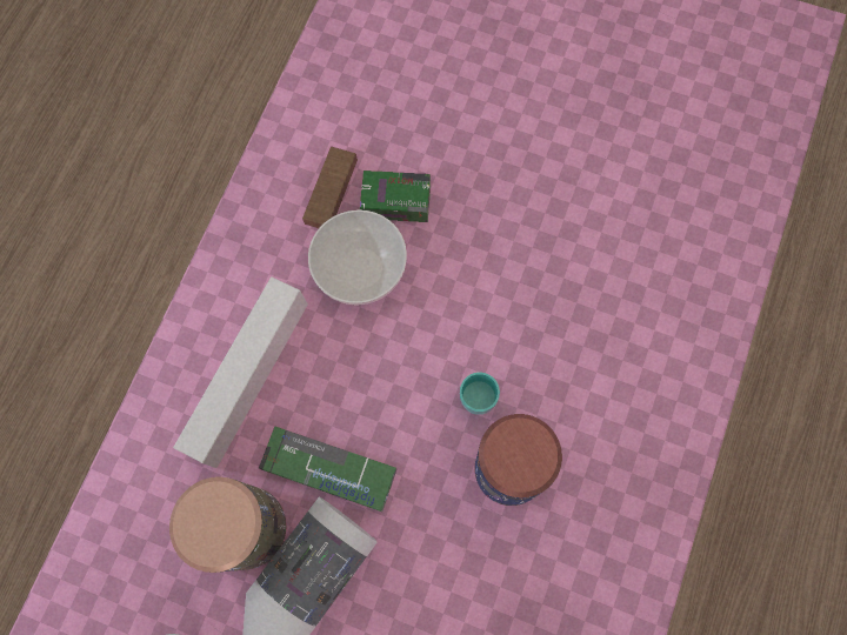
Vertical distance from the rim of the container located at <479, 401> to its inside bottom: 2.6 centimeters
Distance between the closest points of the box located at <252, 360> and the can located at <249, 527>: 2.5 centimeters
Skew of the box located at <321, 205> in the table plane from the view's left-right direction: 72 deg
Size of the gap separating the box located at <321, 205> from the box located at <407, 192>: 1.7 centimeters
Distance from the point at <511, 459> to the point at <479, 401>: 13.5 centimeters
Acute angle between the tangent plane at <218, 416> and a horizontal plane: 0 deg
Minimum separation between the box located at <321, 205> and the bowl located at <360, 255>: 1.0 centimeters
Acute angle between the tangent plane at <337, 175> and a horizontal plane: 0 deg
